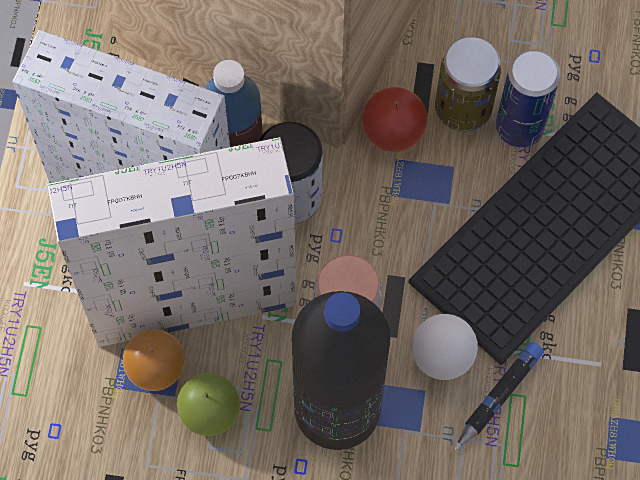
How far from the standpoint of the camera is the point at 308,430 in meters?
1.69

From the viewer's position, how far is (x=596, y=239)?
1.78 meters

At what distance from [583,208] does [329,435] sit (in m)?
0.37

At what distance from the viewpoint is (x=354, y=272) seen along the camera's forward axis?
1.68m

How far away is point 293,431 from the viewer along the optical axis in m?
1.72

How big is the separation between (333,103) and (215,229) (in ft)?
0.89

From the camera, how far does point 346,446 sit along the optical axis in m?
1.71

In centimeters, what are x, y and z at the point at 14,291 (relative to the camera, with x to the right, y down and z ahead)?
(-31.9, 5.4, 177.7)

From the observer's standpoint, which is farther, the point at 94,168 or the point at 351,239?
the point at 351,239

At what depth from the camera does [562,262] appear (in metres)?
1.78

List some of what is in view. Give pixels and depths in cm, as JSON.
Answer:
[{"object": "keyboard", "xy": [540, 231], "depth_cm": 178.9}, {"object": "bottle", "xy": [339, 368], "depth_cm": 148.7}]

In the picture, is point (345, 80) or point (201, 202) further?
point (345, 80)

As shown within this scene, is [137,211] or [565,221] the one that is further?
[565,221]

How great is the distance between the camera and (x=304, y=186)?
5.629ft

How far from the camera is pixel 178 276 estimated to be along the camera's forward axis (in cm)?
161.6

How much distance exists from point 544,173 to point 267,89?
12.10 inches

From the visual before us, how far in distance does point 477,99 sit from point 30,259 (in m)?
0.50

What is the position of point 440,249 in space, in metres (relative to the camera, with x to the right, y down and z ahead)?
(0.126, 0.010, 1.782)
